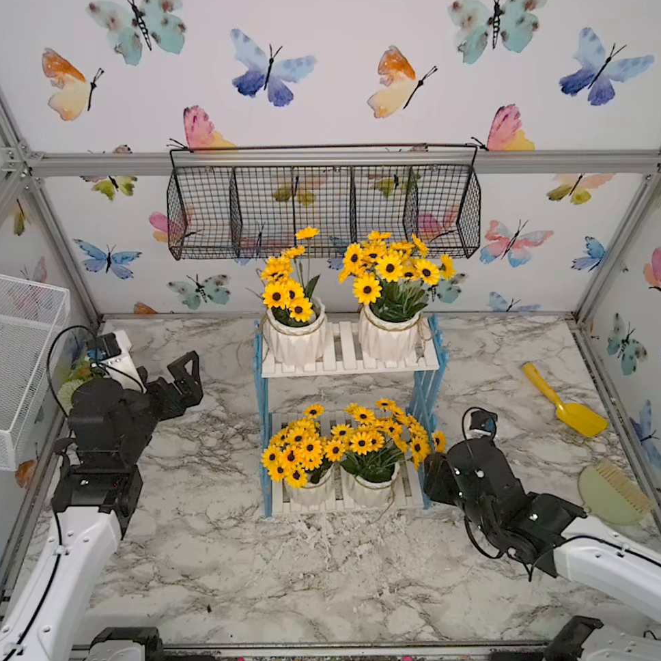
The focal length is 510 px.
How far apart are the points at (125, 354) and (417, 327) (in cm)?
40.8
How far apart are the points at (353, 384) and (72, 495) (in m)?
0.653
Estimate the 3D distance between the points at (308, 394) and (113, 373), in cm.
49.9
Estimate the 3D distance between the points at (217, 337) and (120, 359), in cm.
51.9
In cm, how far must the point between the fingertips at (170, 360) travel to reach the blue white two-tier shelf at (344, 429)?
29.3
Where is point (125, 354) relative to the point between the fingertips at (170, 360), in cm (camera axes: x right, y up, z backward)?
-3.0, 0.8, 10.6
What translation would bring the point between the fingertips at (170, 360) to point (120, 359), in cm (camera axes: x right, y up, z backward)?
-3.7, 0.1, 10.6
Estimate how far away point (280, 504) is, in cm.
91.7
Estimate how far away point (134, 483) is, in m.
0.597
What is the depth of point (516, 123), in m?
0.924
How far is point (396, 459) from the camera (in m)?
0.869
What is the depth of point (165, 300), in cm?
124.9
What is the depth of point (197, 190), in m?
0.975
